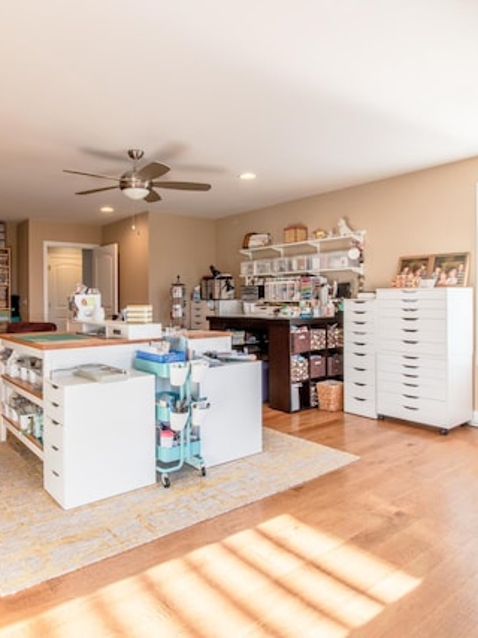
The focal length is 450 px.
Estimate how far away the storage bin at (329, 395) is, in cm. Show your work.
Opposite edges: (329, 379), (329, 411)
Real span ~ 33.8 cm
Span in the image = 411 - 379 = 32 px
Depth = focal length * real span / span in the image = 450 * 33.8 / 32 = 475.3 cm
